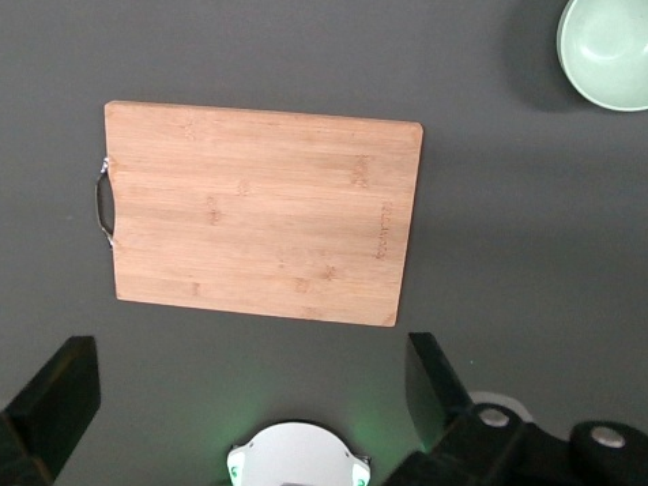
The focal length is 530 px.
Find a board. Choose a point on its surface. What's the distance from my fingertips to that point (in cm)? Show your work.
Where the fingertips would meet: pixel (254, 368), depth ≈ 16.4 cm
Board: pixel (251, 211), depth ≈ 57.4 cm
Ahead = object depth - fingertip depth = 57.4 - 16.4 = 41.0 cm
Right of the fingertips ≈ -2.9 cm
Down from the fingertips ≈ -1.6 cm
Distance = sqrt(ahead^2 + right^2 + down^2) = sqrt(41.0^2 + (-2.9)^2 + (-1.6)^2) = 41.1 cm
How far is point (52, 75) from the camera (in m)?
0.557
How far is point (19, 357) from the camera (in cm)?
67.5
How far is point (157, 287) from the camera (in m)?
0.618
